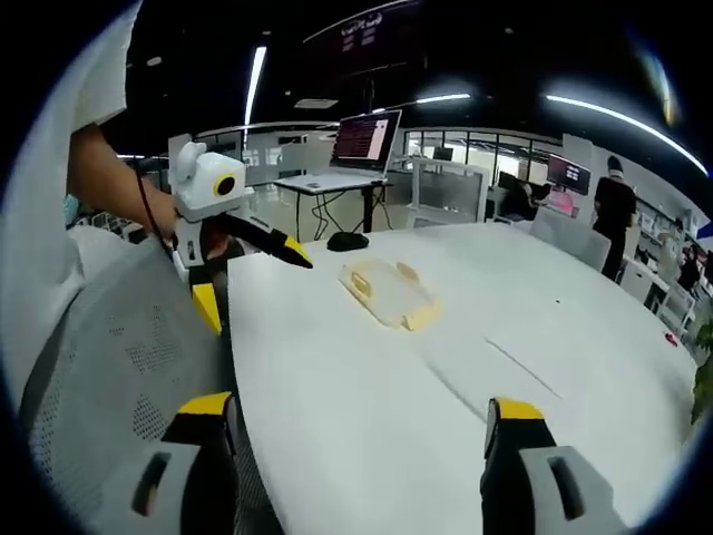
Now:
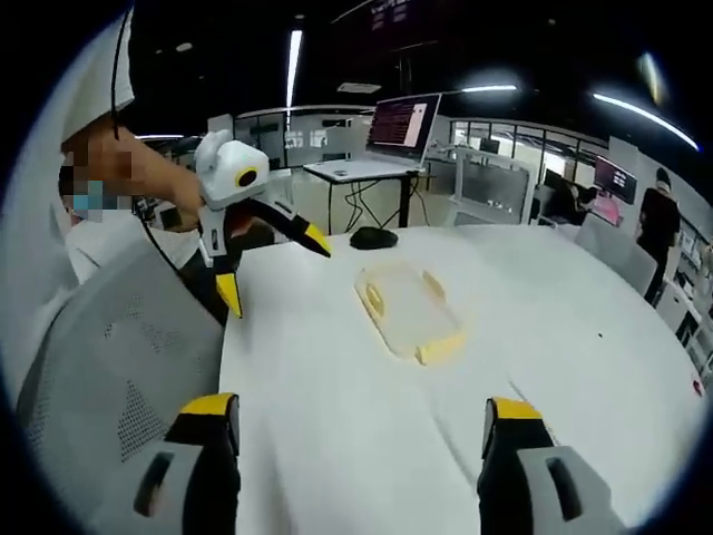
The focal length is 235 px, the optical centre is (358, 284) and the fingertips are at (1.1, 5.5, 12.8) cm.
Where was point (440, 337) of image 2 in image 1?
[421, 309]
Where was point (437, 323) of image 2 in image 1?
[416, 300]
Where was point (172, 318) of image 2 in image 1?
[176, 319]
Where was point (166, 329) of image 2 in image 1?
[172, 329]
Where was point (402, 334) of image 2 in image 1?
[389, 310]
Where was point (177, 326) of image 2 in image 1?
[182, 327]
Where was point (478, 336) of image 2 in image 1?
[452, 307]
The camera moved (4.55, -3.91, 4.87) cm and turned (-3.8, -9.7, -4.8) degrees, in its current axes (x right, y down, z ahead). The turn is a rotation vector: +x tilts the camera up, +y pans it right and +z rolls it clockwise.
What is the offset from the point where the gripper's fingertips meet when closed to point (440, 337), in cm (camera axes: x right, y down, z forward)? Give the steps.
Match in image 1: (421, 309)
Lens distortion: small
With the camera's turn undone = (421, 309) rotated by (3.8, 9.7, 4.8) degrees = (464, 302)
Disparity in y = 302 - 337 = -35 px
Pixels from centre = 302 - 284 = 18 px
Depth = (focal length * move down - pixels from centre * move ahead) / disparity = (235 * (-3.91) - 18 * 4.87) / (-35) = (-918.85 - 87.66) / (-35) = -1006.51 / (-35) = 28.8 cm
Right of the camera ~ 10.8 cm
Down from the camera ~ 6.9 cm
Offset = (right, down, depth) - fingertips = (10.8, 6.9, 28.8) - (1.1, 5.5, 12.8) = (9.7, 1.4, 16.0) cm
Between the fingers? no
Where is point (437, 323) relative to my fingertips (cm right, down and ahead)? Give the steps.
Match in image 1: (416, 300)
Lens distortion: small
With the camera's turn undone = (416, 300) rotated by (3.8, 9.7, 4.8) degrees = (459, 292)
Disparity in y = 292 - 323 = -31 px
Pixels from centre = 292 - 284 = 8 px
Depth = (focal length * move down - pixels from centre * move ahead) / disparity = (235 * (-3.91) - 8 * 4.87) / (-31) = (-918.85 - 38.96) / (-31) = -957.81 / (-31) = 30.9 cm
Right of the camera ~ 10.9 cm
Down from the camera ~ 5.5 cm
Offset = (right, down, depth) - fingertips = (10.9, 5.5, 30.9) - (1.1, 5.5, 12.8) = (9.8, 0.0, 18.1) cm
Between the fingers? no
